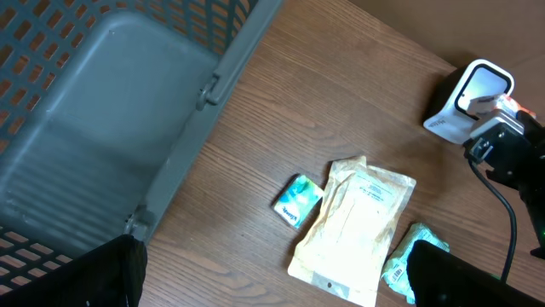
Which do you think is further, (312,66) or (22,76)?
(312,66)

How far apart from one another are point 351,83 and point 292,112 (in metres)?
0.128

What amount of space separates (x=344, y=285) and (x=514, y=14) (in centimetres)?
49.1

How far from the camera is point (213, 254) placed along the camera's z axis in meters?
0.438

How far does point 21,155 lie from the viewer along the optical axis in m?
0.383

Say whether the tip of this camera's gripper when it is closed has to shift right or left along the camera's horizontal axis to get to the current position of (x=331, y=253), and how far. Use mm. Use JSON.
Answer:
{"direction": "right", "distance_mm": 93}

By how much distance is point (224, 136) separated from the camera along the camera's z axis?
0.465m

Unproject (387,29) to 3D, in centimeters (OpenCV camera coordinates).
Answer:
(22.4, -24.5, 53.8)

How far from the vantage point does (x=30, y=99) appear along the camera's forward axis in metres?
0.368

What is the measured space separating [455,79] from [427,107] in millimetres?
67

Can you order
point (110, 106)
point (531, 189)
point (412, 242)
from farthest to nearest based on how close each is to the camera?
point (412, 242), point (110, 106), point (531, 189)

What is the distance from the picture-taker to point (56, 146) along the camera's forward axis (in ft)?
1.297

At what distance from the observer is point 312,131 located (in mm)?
488

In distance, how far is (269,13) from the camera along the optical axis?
0.204 metres

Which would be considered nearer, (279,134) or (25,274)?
(25,274)

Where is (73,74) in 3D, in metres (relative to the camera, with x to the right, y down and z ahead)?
(-0.297, -0.118, 0.406)

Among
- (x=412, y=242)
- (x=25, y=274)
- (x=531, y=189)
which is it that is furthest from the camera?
(x=412, y=242)

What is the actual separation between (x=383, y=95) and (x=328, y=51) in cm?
13.2

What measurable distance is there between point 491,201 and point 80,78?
2.435 ft

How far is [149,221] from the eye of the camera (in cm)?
17.4

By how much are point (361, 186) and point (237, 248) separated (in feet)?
0.735

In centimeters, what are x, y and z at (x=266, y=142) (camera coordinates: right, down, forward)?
(-1.3, -2.0, 47.4)

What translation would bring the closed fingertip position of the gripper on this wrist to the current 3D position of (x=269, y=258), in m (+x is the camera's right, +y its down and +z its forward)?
(-0.006, 0.136, 0.354)

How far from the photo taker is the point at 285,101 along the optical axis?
0.488 meters

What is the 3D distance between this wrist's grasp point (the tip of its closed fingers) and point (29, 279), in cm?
35.2

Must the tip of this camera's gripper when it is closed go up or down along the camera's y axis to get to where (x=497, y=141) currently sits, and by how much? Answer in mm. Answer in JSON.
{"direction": "up", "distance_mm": 50}

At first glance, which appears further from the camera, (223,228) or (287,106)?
(287,106)
